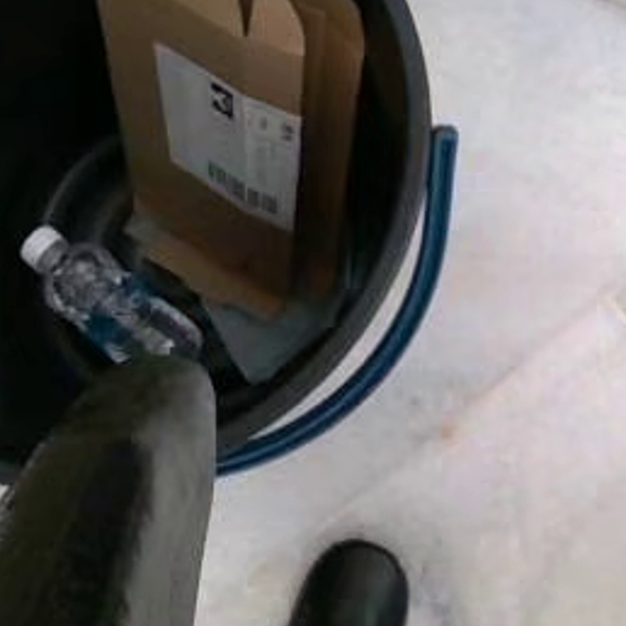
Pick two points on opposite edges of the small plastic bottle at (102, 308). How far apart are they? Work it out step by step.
Physical size ≈ 5.0 cm
Endpoints: (83, 332), (131, 274)
Size in pixels = √((131 − 83)² + (332 − 274)²) = 75 px
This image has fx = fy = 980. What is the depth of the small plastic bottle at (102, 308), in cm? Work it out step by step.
Depth = focal length × physical size ÷ size in pixels = 980 × 5.0 ÷ 75 = 65.3 cm
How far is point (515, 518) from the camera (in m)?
0.647
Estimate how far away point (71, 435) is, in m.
0.077
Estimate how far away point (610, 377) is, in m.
0.654
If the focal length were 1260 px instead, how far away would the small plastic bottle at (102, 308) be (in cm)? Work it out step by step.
Depth = focal length × physical size ÷ size in pixels = 1260 × 5.0 ÷ 75 = 84.0 cm
